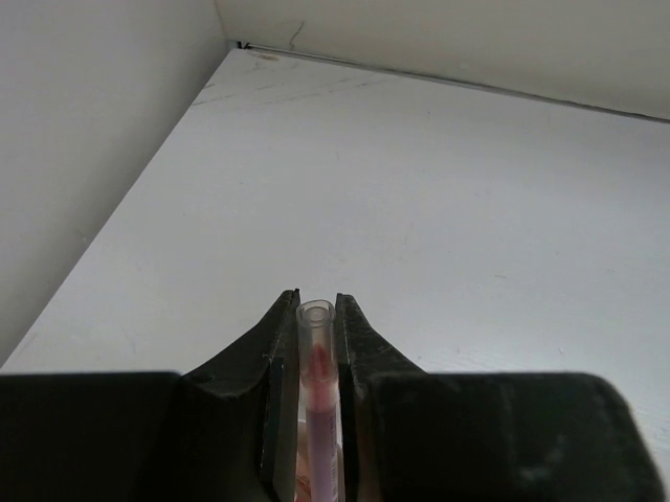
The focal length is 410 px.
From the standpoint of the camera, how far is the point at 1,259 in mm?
344

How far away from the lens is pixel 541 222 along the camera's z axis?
41.3 centimetres

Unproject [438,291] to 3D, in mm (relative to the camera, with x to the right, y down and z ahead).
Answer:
(91, 31, 373)

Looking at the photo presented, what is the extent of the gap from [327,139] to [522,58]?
265 millimetres

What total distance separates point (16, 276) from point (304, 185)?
279 millimetres

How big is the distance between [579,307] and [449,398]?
39.2 centimetres

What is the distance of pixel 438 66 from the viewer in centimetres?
54.2

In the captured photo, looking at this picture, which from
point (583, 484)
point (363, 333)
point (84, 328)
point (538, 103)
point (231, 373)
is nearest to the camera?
point (583, 484)

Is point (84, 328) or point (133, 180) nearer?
point (84, 328)

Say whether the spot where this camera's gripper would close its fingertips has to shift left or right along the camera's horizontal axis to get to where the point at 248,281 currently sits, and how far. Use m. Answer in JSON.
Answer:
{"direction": "left", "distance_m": 0.077}

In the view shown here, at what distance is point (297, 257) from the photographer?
0.392 metres

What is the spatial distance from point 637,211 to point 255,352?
469 millimetres

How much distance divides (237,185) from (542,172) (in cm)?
33.4

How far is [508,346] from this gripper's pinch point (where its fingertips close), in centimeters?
25.4

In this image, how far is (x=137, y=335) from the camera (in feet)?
1.156

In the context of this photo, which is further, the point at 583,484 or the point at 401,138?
the point at 401,138

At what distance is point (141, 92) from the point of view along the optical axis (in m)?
0.462

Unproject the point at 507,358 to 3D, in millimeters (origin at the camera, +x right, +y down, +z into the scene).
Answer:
(141, 85, 341)

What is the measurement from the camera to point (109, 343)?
0.348 m

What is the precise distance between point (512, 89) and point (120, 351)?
1.790 ft

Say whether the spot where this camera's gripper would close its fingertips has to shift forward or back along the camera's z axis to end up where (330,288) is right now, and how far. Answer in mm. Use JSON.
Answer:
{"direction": "forward", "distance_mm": 226}

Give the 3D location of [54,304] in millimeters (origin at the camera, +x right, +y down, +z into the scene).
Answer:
(-257, 43, 368)

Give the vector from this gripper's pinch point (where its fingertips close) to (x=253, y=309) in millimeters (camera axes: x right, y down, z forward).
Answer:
(-69, 30, 215)

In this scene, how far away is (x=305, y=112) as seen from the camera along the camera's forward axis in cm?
49.9

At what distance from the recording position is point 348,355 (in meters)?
0.088

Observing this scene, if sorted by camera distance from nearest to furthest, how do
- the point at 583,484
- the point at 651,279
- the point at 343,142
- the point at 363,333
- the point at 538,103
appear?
1. the point at 583,484
2. the point at 363,333
3. the point at 651,279
4. the point at 343,142
5. the point at 538,103

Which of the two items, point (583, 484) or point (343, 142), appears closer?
point (583, 484)
